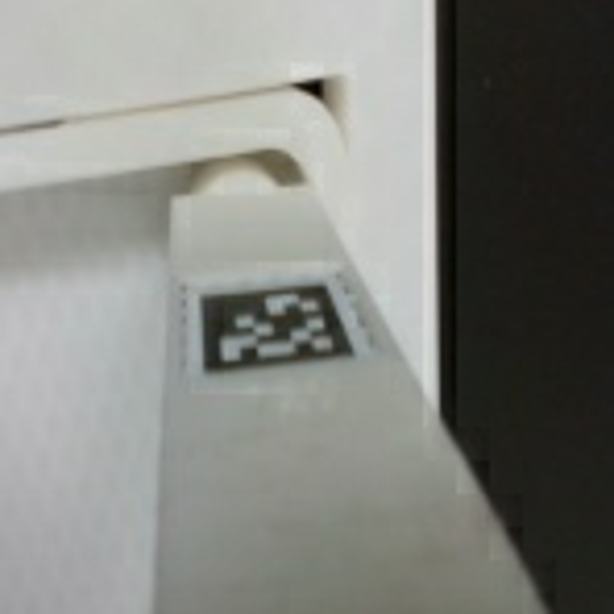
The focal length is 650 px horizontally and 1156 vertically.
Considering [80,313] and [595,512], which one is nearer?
[80,313]

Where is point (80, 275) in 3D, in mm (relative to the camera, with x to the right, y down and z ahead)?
(-59, -5, 168)

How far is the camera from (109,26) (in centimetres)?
13.8

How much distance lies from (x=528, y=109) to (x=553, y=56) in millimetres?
10

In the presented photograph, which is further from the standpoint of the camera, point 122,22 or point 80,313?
point 80,313

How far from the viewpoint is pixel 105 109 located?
0.139 m

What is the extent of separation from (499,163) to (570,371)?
0.139 ft

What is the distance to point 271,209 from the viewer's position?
139 millimetres

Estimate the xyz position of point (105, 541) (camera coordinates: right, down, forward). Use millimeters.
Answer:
(-56, 37, 178)

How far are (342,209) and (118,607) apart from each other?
9.1 cm

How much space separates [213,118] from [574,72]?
103 millimetres

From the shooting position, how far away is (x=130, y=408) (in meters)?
0.174

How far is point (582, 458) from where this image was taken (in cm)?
20.2

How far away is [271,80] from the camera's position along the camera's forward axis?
0.475ft

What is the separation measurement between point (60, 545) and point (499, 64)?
0.141 meters

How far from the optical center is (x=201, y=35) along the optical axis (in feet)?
0.463

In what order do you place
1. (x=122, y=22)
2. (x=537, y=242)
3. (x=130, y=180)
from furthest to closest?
(x=537, y=242) → (x=130, y=180) → (x=122, y=22)

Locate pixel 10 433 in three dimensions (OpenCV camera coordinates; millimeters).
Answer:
(-79, 19, 170)

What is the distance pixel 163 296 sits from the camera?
0.172 m

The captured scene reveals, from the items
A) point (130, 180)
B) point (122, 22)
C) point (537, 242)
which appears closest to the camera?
point (122, 22)

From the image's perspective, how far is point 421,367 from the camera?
0.159 metres

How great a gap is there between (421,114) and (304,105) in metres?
0.027

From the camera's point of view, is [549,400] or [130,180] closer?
[130,180]
